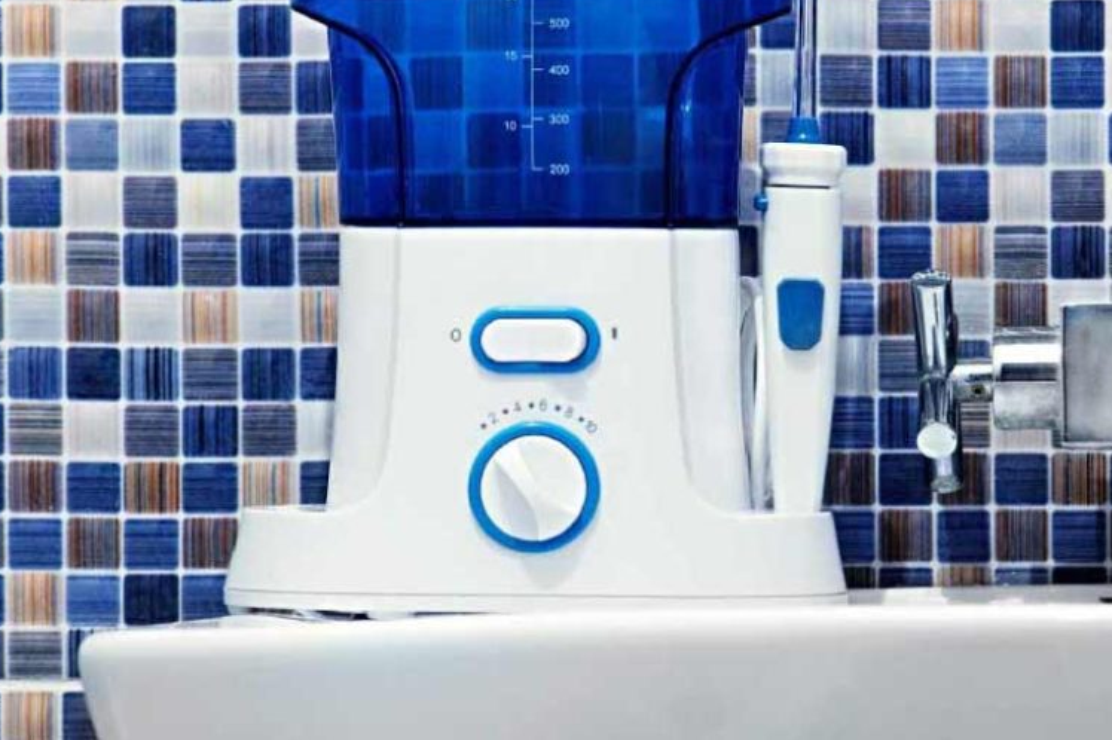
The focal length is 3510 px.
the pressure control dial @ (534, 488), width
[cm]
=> 3.8
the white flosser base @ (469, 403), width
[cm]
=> 14.6
